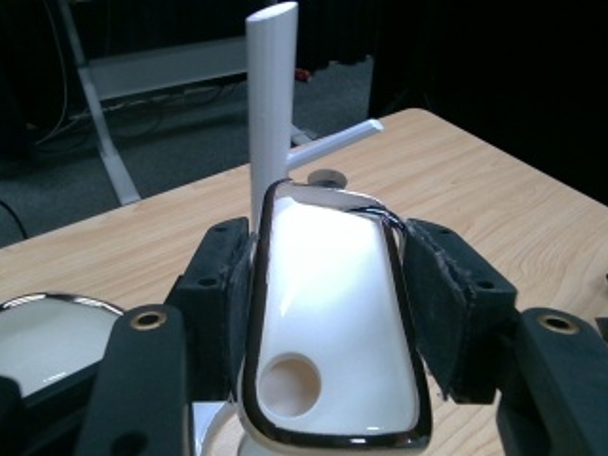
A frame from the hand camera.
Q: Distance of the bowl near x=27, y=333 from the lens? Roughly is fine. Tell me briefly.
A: Estimated at 26 cm.
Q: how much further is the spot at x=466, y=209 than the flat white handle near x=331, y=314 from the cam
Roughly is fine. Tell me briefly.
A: It's 40 cm farther away.
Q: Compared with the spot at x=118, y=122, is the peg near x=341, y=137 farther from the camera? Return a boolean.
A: False
